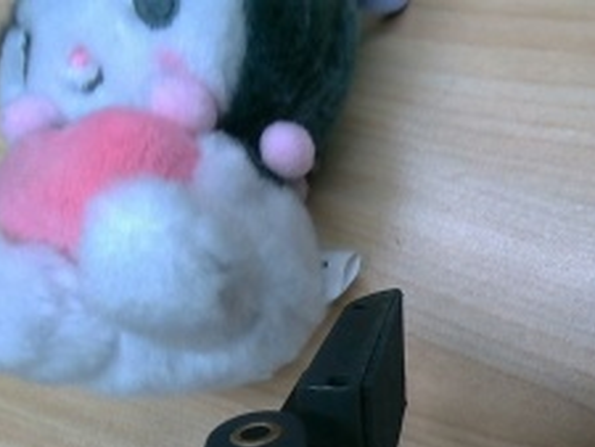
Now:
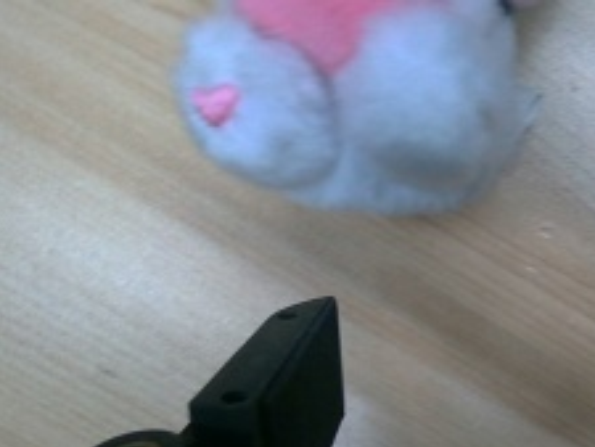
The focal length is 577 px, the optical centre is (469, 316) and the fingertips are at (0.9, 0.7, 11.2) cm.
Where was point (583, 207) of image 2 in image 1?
[428, 347]
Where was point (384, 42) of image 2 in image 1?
[102, 215]
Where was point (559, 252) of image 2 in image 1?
[414, 397]
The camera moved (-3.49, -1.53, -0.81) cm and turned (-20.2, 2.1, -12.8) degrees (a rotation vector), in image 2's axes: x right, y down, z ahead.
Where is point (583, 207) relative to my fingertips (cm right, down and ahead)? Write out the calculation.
In image 1: (428, 347)
Lens distortion: small
With the camera's turn undone = (428, 347) rotated by (20.2, -2.1, 12.8) degrees = (422, 127)
Disparity in x = 422 - 583 = -161 px
Pixels from centre = 422 - 469 = -47 px
Depth = (focal length * move right - pixels from centre * move ahead) / disparity = (577 * (-3.49) - (-47) * (-0.81)) / (-161) = (-2013.73 - 38.07) / (-161) = -2051.8 / (-161) = 12.7 cm
Right of the camera = (x - centre x) * depth / focal length = (583 - 469) * 12.7 / 577 = 2.5 cm
Down from the camera = (y - centre y) * depth / focal length = (207 - 316) * 12.7 / 577 = -2.4 cm
From the fingertips = (right, down, depth) - fingertips = (2.5, -2.4, 12.7) - (0.9, 0.7, 11.2) = (1.6, -3.1, 1.5) cm
Between the fingers? no
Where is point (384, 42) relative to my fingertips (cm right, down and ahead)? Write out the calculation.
In image 1: (102, 215)
Lens distortion: small
With the camera's turn undone = (102, 215) rotated by (20.2, -2.1, 12.8) degrees = (68, -128)
Disparity in x = 68 - 384 = -316 px
Pixels from centre = 68 - 469 = -401 px
Depth = (focal length * move right - pixels from centre * move ahead) / disparity = (577 * (-3.49) - (-401) * (-0.81)) / (-316) = (-2013.73 - 324.81) / (-316) = -2338.54 / (-316) = 7.4 cm
Right of the camera = (x - centre x) * depth / focal length = (384 - 469) * 7.4 / 577 = -1.1 cm
Down from the camera = (y - centre y) * depth / focal length = (42 - 316) * 7.4 / 577 = -3.5 cm
From the fingertips = (right, down, depth) - fingertips = (-1.1, -3.5, 7.4) - (0.9, 0.7, 11.2) = (-2.0, -4.2, -3.8) cm
Between the fingers? no
